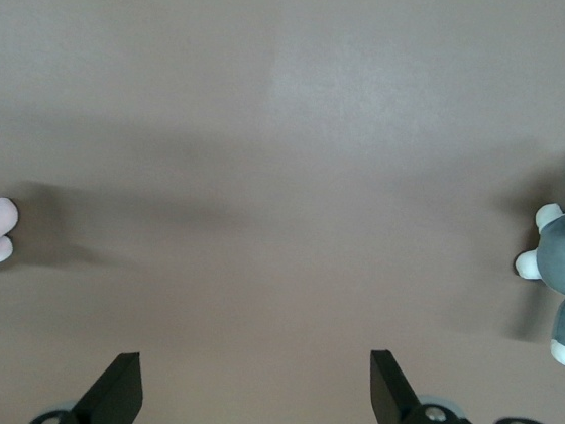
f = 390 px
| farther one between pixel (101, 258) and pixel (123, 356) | pixel (101, 258) |
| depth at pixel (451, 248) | 0.555 m |
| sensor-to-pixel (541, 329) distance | 0.587 m |
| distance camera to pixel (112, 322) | 0.576 m |
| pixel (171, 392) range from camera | 0.606 m |
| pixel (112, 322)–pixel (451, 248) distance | 0.507 m |
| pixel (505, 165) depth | 0.527 m |
